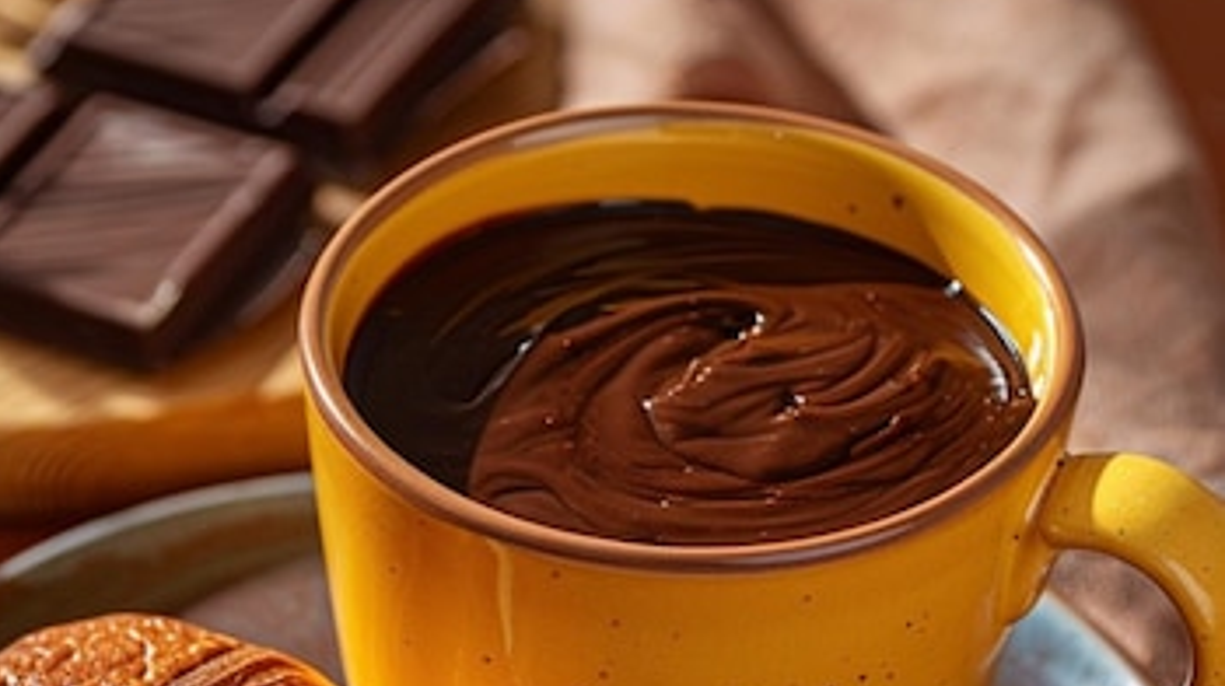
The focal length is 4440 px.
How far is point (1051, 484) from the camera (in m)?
0.488
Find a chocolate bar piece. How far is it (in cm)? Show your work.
Pixel: (285, 19)
Edge pixels: (57, 19), (519, 22)
Apparent size = sqrt((519 - 57)^2 + (22 - 19)^2) = 462 px
Actual size ≈ 6.7 cm
Distance = focal length * actual size / apparent size = 4440 * 6.7 / 462 = 64.4 cm
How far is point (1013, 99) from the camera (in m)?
0.641
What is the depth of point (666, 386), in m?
0.496
